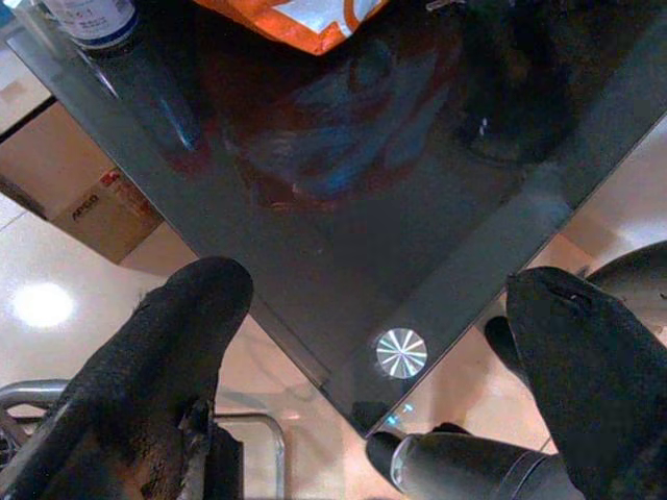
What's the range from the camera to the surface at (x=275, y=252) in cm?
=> It's about 27.0 cm away.
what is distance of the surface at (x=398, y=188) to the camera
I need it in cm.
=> That's 28.3 cm.
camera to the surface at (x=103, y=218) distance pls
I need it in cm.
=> Maybe 78.1 cm.
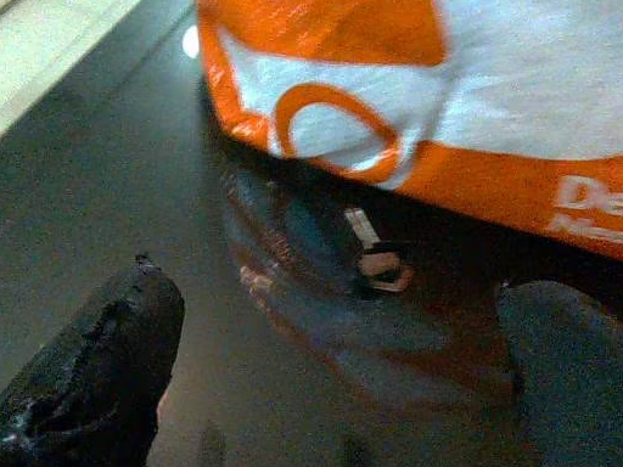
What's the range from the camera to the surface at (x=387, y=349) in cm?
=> It's about 19.6 cm away.
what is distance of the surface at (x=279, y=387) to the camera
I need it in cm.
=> That's 18.4 cm.
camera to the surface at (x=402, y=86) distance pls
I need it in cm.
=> Maybe 17.5 cm.
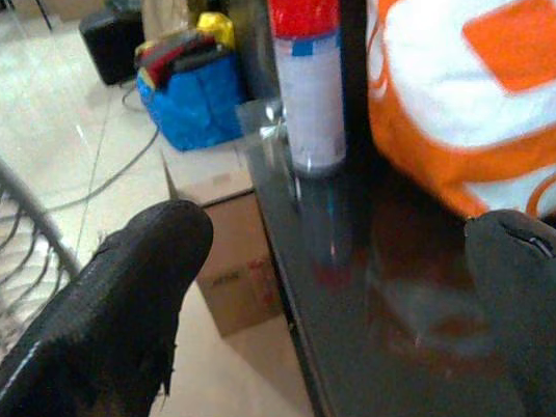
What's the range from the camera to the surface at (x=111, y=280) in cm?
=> It's about 6.8 cm away.
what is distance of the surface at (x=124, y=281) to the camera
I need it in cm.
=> That's 6.9 cm.
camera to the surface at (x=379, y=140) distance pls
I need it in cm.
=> Maybe 37.7 cm.
